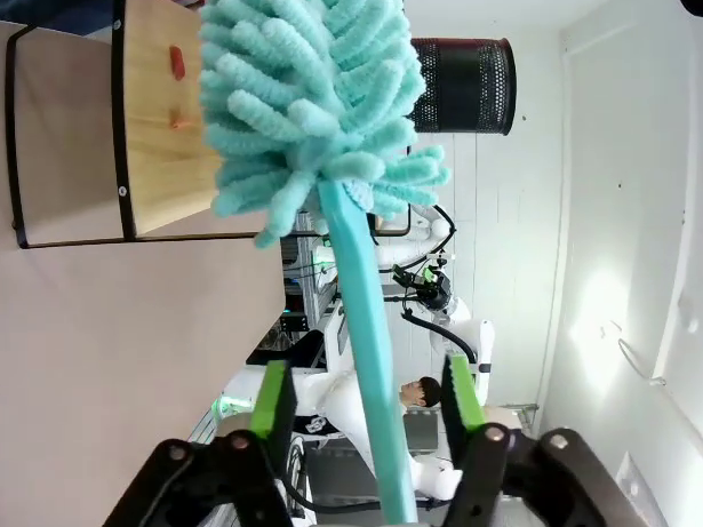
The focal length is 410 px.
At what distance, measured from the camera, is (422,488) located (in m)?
0.981

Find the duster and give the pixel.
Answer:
(312, 112)

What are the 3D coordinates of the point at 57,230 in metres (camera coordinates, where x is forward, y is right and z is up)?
(0.364, -0.314, 0.038)

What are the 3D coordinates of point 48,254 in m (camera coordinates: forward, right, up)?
(0.351, -0.317, 0.012)

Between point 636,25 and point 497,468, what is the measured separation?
3246 mm

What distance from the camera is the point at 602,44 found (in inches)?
103.24

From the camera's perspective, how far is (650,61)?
6.418 ft

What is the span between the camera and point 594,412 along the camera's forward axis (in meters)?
2.896

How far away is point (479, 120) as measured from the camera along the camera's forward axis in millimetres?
303

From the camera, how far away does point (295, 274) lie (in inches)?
91.63

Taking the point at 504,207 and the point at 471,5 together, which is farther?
the point at 504,207

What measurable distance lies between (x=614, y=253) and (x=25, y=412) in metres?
3.435

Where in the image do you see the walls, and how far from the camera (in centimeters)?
[642, 214], 231.1 centimeters

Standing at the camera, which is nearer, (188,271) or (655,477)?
(188,271)

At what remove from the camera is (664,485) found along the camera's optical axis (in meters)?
1.716

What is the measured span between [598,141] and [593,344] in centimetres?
175.1

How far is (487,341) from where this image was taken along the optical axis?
43.78 inches

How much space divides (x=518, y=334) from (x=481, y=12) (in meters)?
3.460

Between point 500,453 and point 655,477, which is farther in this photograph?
point 655,477
